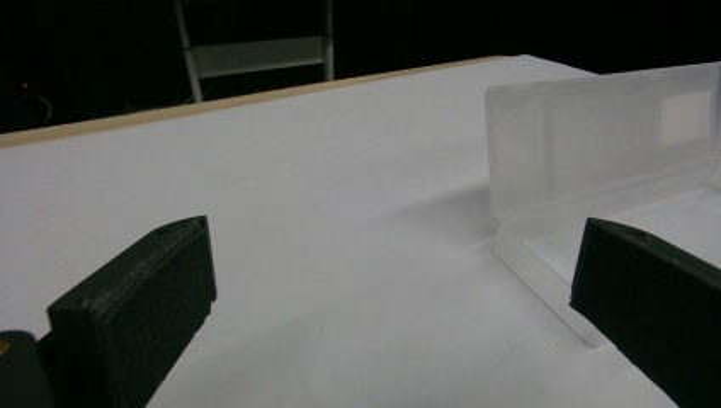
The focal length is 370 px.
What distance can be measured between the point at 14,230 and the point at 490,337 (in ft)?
0.935

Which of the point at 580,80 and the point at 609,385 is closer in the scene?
the point at 609,385

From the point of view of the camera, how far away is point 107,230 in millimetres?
229

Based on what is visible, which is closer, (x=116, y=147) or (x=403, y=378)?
(x=403, y=378)

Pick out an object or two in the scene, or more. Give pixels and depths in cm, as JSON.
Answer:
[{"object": "case", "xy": [596, 145], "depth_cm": 23.1}]

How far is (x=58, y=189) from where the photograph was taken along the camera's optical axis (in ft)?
0.871

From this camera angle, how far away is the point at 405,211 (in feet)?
0.819

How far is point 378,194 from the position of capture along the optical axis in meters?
0.266

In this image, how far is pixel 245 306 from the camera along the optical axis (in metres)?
0.183

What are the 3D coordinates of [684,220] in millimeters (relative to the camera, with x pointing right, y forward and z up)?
(219, 247, -11)

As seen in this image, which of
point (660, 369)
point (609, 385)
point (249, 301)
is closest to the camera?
point (660, 369)

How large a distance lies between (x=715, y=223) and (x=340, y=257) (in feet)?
0.825

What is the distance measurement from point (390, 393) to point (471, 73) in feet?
1.554

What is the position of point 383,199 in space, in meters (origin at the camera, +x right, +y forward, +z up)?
(0.016, 0.260, 0.003)

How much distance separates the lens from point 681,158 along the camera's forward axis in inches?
10.59

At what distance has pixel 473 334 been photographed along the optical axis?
0.172 m

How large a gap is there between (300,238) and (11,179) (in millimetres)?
235

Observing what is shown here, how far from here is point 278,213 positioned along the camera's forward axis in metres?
0.246
